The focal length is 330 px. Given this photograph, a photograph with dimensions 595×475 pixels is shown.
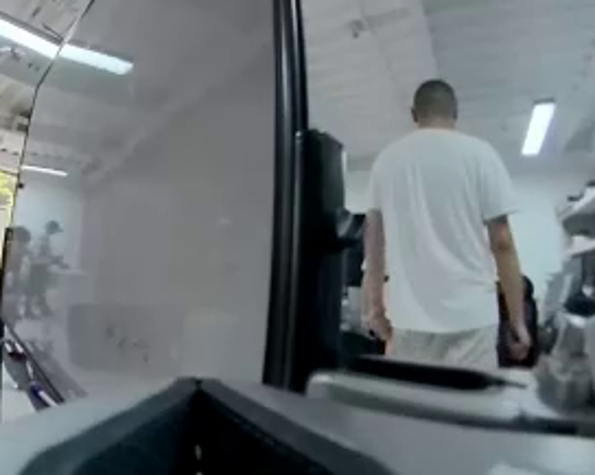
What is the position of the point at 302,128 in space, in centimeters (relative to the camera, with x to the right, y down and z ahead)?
(0.5, -6.5, 19.6)

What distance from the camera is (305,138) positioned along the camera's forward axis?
18.8cm

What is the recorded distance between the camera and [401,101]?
3.105 m

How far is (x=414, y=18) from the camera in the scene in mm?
2016

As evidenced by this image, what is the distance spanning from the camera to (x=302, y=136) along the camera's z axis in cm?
18.8

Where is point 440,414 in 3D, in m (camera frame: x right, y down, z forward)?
(0.056, 0.064, 0.119)

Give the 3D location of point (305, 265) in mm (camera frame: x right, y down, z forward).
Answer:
(4, 15, 179)

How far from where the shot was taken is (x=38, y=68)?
80.08 inches

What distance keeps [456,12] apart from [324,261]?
2.510 meters

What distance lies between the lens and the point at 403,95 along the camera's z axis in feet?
9.809

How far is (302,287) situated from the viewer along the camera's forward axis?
0.581ft

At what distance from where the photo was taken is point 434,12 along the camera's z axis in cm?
195.1

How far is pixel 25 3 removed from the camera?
1.351m
